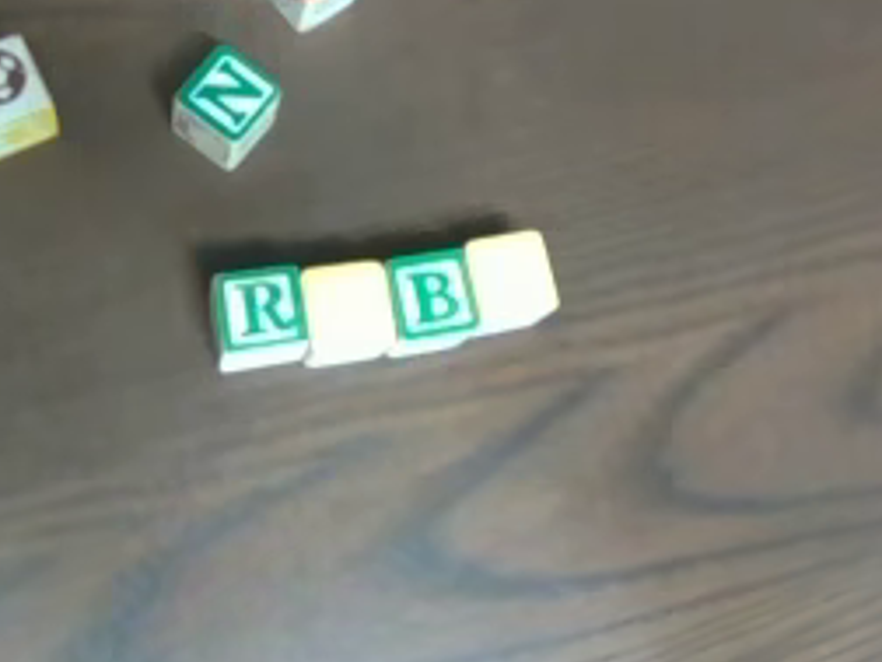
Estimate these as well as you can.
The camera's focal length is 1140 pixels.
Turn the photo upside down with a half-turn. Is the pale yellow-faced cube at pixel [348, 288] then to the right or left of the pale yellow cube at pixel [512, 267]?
right
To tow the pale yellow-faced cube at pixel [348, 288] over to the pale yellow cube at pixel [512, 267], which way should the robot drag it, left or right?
right
